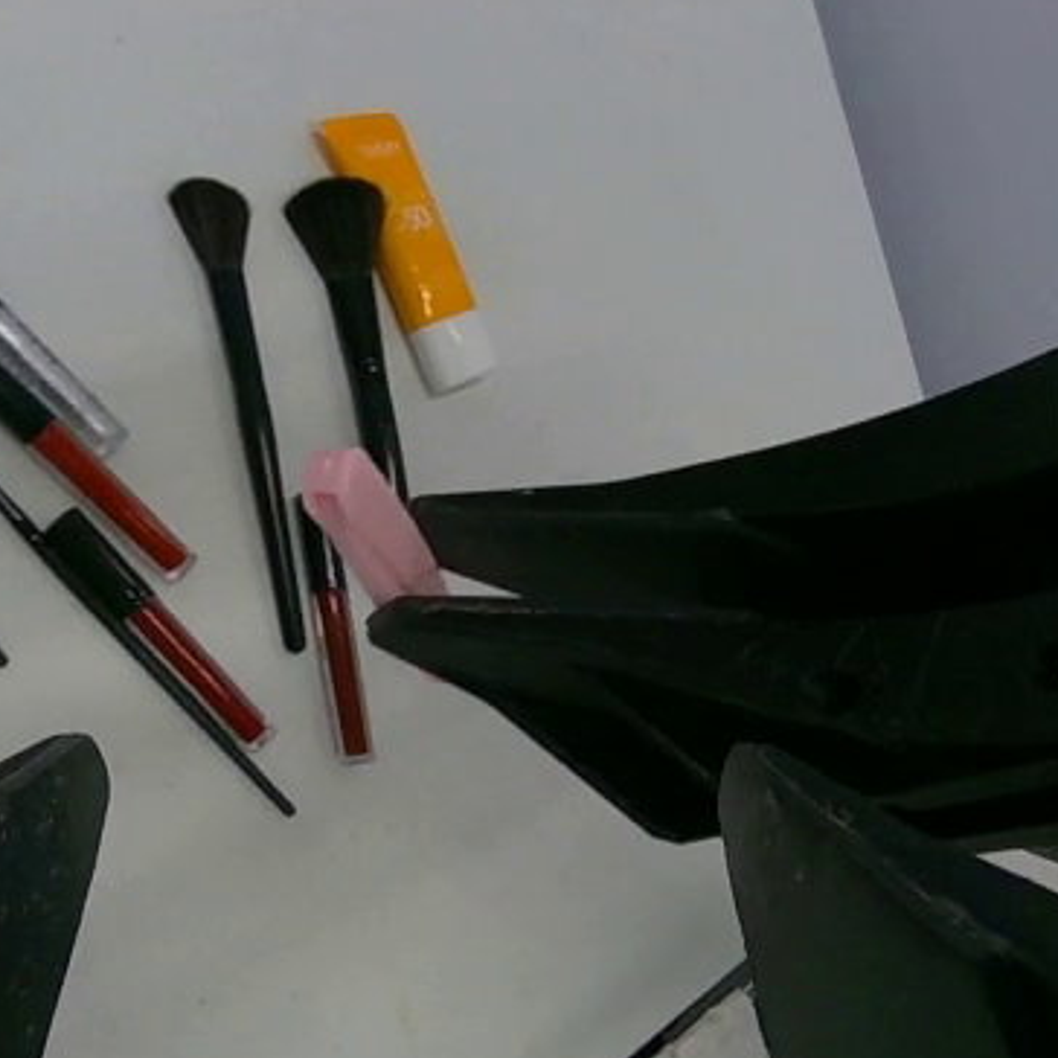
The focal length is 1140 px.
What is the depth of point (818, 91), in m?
0.705
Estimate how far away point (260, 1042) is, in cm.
39.1
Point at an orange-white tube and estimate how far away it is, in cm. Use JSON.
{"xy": [364, 146], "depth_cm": 45.1}
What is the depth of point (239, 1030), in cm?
38.7
